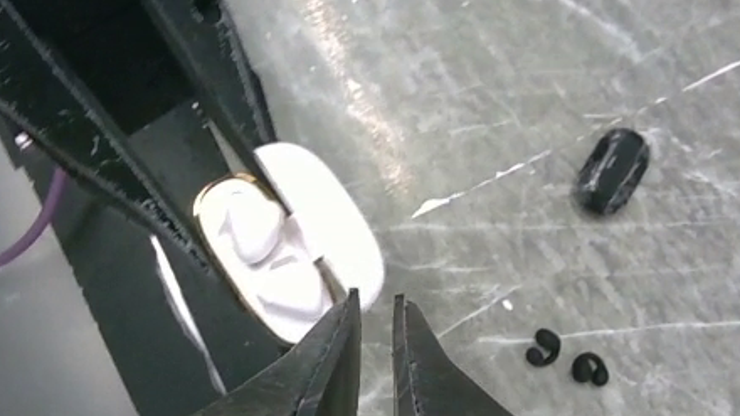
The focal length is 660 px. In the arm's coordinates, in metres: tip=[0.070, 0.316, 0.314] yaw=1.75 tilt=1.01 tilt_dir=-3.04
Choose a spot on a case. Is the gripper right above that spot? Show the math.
Case: at (288, 245)
Where the gripper would land: (343, 318)
Gap right in the picture ≈ -0.022 m
Gap up in the picture ≈ 0.019 m
Picture right, in the arm's axes = (cos(yaw), sin(yaw)) = (cos(1.75), sin(1.75)) = (-0.178, 0.984)
Picture up, in the arm's axes = (-sin(yaw), cos(yaw)) = (-0.984, -0.178)
Move = gap right × picture right + gap up × picture up = -0.022 × (-0.178, 0.984) + 0.019 × (-0.984, -0.178) = (-0.015, -0.025) m
New position = tip + move = (0.070, 0.316) + (-0.015, -0.025) = (0.055, 0.291) m
Length of the move = √((-0.015)² + (-0.025)²) = 0.029 m
Lined up (within 0.02 m)? 0.029 ≥ 0.02, so no
